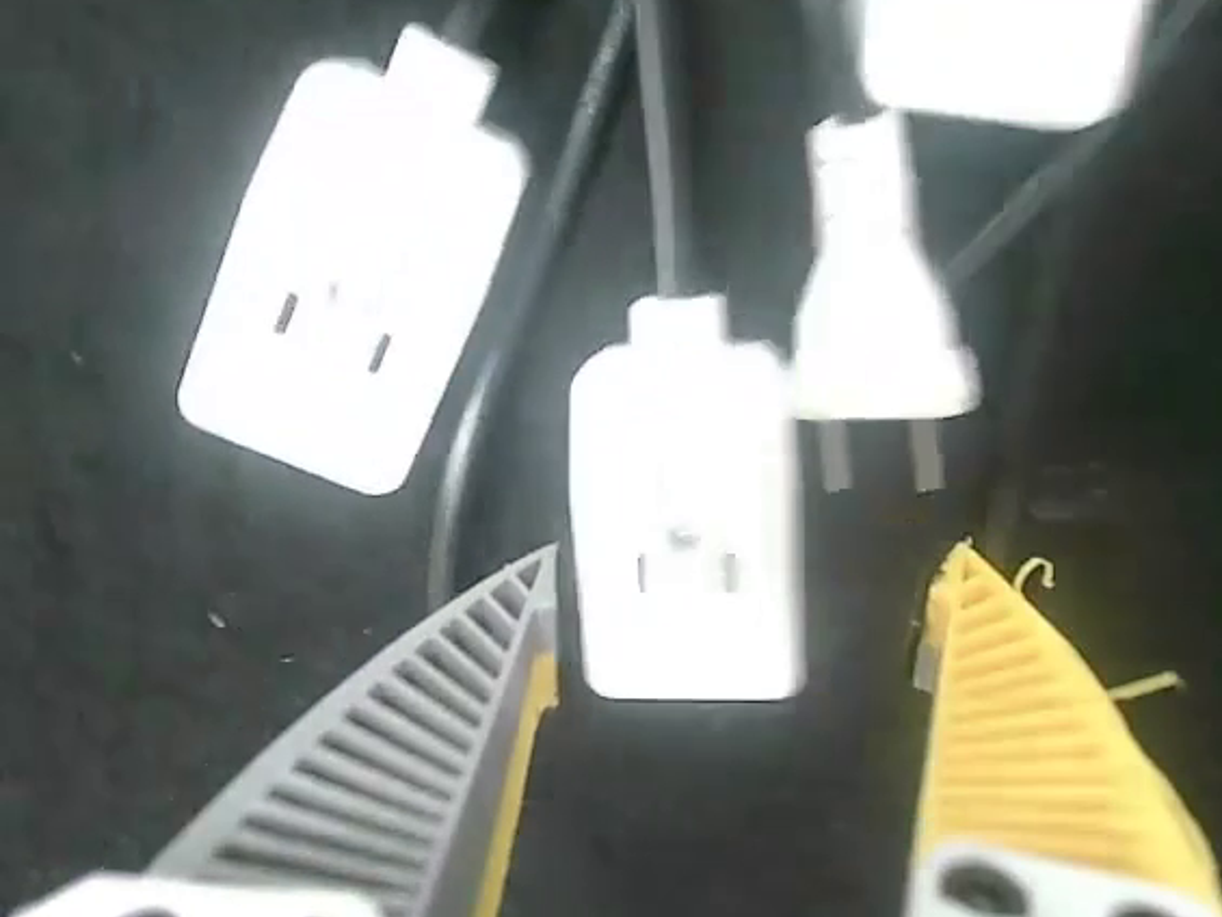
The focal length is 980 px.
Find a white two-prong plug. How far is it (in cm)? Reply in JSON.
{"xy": [877, 325], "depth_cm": 12.1}
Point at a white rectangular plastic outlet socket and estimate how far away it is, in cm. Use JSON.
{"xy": [684, 474], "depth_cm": 12.8}
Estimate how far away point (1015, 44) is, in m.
0.113
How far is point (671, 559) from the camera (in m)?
0.131
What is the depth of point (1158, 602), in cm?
15.6
